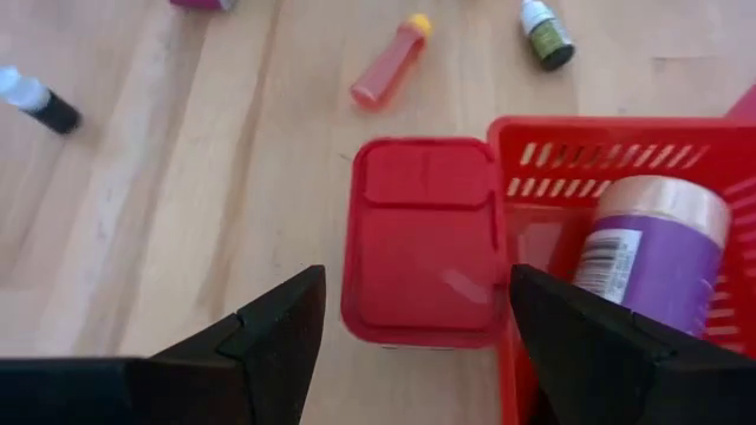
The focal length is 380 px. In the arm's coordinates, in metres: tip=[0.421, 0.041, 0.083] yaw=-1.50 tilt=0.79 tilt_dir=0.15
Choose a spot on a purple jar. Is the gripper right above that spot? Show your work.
Purple jar: at (650, 249)
Spot straight below the gripper: (416, 280)
Offset right in the picture ≈ 0.089 m
Offset up in the picture ≈ 0.019 m
Picture right, in the arm's axes = (cos(yaw), sin(yaw)) = (cos(-1.50), sin(-1.50)) = (0.071, -0.997)
Picture up, in the arm's axes = (-sin(yaw), cos(yaw)) = (0.997, 0.071)
Move = offset right · picture right + offset up · picture up = 0.089 · (0.071, -0.997) + 0.019 · (0.997, 0.071) = (0.025, -0.087) m
Target = tip + move = (0.421, 0.041) + (0.025, -0.087) = (0.446, -0.046) m
Length of the move = √(0.025² + (-0.087)²) = 0.091 m
Lined up (within 0.02 m)? 0.091 ≥ 0.02, so no
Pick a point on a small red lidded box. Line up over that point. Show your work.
Small red lidded box: at (424, 241)
Spot straight below the gripper: (416, 280)
Offset right in the picture ≈ 0.003 m
Offset up in the picture ≈ 0.012 m
Picture right, in the arm's axes = (cos(yaw), sin(yaw)) = (cos(-1.50), sin(-1.50)) = (0.071, -0.997)
Picture up, in the arm's axes = (-sin(yaw), cos(yaw)) = (0.997, 0.071)
Move = offset right · picture right + offset up · picture up = 0.003 · (0.071, -0.997) + 0.012 · (0.997, 0.071) = (0.012, -0.002) m
Target = tip + move = (0.421, 0.041) + (0.012, -0.002) = (0.433, 0.039) m
Length of the move = √(0.012² + (-0.002)²) = 0.012 m
Lined up before the move (within 0.02 m)? 0.012 < 0.02, so yes
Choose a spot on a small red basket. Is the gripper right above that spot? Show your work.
Small red basket: at (555, 155)
Spot straight below the gripper: (416, 280)
Offset right in the picture ≈ 0.063 m
Offset up in the picture ≈ 0.064 m
Picture right, in the arm's axes = (cos(yaw), sin(yaw)) = (cos(-1.50), sin(-1.50)) = (0.071, -0.997)
Picture up, in the arm's axes = (-sin(yaw), cos(yaw)) = (0.997, 0.071)
Move = offset right · picture right + offset up · picture up = 0.063 · (0.071, -0.997) + 0.064 · (0.997, 0.071) = (0.068, -0.058) m
Target = tip + move = (0.421, 0.041) + (0.068, -0.058) = (0.489, -0.017) m
Length of the move = √(0.068² + (-0.058)²) = 0.089 m
Lined up (within 0.02 m)? 0.089 ≥ 0.02, so no
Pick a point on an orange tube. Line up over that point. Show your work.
Orange tube: at (389, 61)
Spot straight below the gripper: (416, 280)
Offset right in the picture ≈ -0.010 m
Offset up in the picture ≈ 0.145 m
Picture right, in the arm's axes = (cos(yaw), sin(yaw)) = (cos(-1.50), sin(-1.50)) = (0.071, -0.997)
Picture up, in the arm's axes = (-sin(yaw), cos(yaw)) = (0.997, 0.071)
Move = offset right · picture right + offset up · picture up = -0.010 · (0.071, -0.997) + 0.145 · (0.997, 0.071) = (0.144, 0.020) m
Target = tip + move = (0.421, 0.041) + (0.144, 0.020) = (0.565, 0.061) m
Length of the move = √(0.144² + 0.020²) = 0.145 m
Lined up before the move (within 0.02 m)? 0.145 ≥ 0.02, so no
